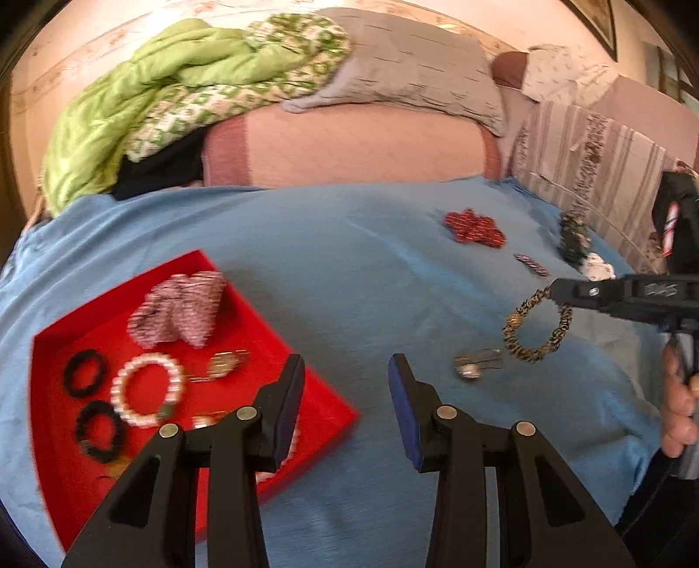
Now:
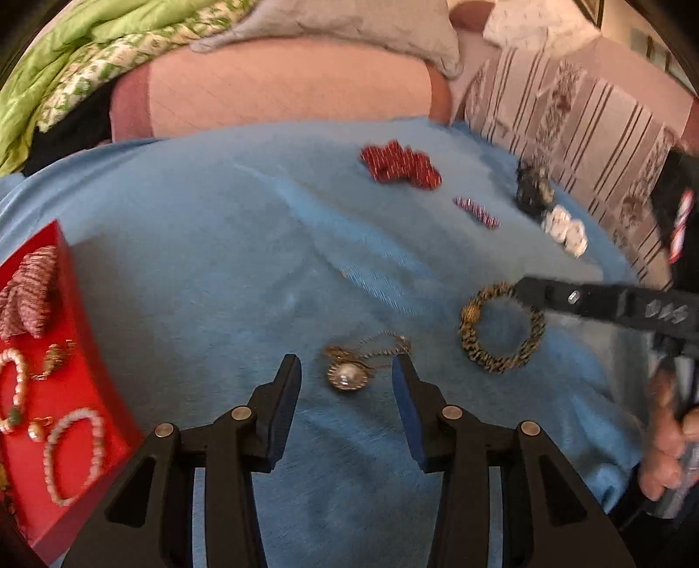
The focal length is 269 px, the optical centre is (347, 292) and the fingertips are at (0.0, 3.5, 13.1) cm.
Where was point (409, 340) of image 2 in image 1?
[500, 352]
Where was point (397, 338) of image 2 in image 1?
[490, 351]
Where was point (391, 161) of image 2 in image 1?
[468, 227]
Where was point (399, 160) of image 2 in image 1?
[474, 225]
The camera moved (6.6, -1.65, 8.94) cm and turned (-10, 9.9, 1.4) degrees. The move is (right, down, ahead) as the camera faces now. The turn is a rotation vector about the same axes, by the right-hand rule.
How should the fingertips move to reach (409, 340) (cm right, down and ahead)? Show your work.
Same point in image 1: (500, 352)
Lens distortion: too large to triangulate
Depth ~ 16.3 cm
Right of the camera ~ 3.9 cm
Down from the camera ~ 3.0 cm
From the fingertips = (right, down, depth) - fingertips = (3.9, 3.0, 16.3) - (0.0, 3.5, 13.1) = (3.9, -0.5, 3.2) cm
Between the fingers? no
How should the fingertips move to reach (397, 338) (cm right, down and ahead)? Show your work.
Same point in image 1: (490, 351)
Lens distortion: too large to triangulate
Depth ~ 16.2 cm
Right of the camera = (x - centre x) * depth / focal length = (397 - 347) * 16.2 / 269 = 3.0 cm
Down from the camera = (y - centre y) * depth / focal length = (338 - 292) * 16.2 / 269 = 2.8 cm
From the fingertips = (right, down, depth) - fingertips = (3.0, 2.8, 16.2) - (0.0, 3.5, 13.1) = (3.0, -0.7, 3.1) cm
Between the fingers? no
